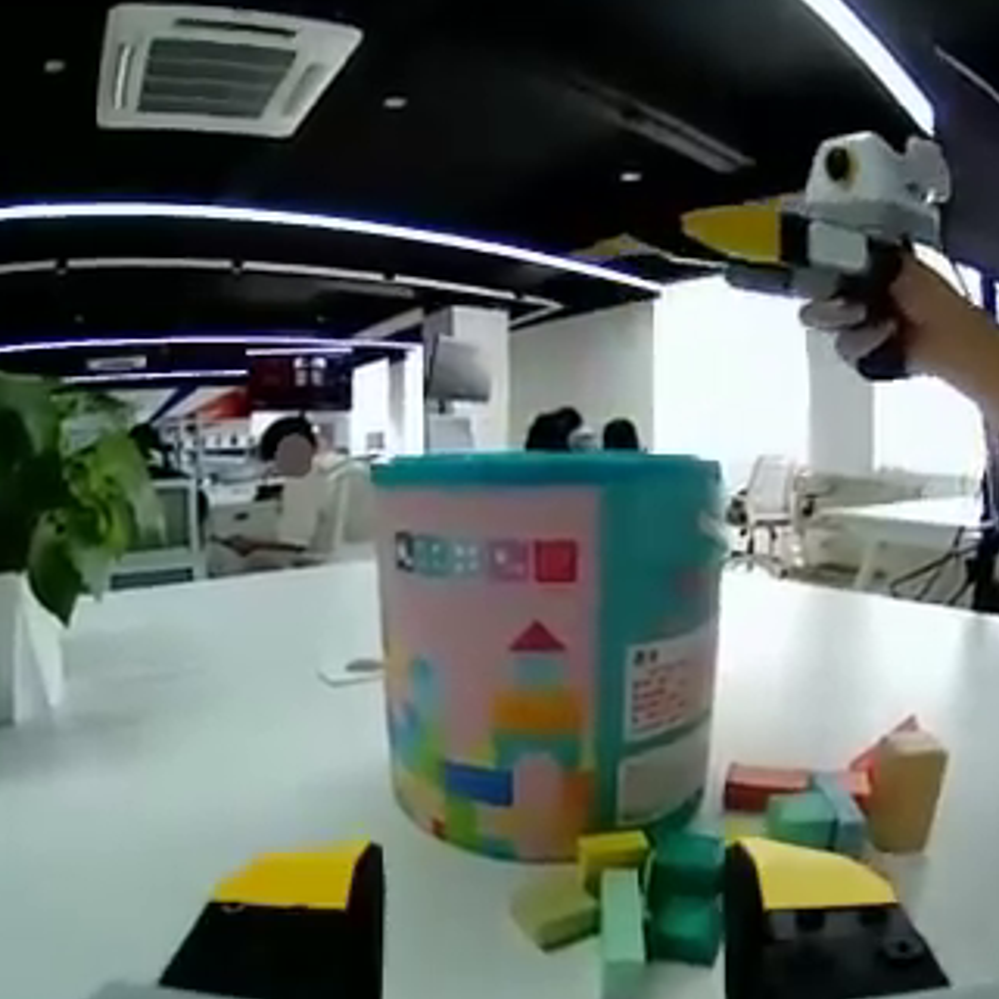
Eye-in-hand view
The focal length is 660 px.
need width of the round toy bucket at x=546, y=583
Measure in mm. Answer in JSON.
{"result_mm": 170}
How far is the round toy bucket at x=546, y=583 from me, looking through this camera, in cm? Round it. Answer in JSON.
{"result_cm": 29}
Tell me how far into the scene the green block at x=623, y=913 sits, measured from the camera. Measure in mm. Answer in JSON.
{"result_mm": 232}
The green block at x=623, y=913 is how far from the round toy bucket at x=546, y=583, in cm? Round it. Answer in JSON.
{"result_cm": 14}
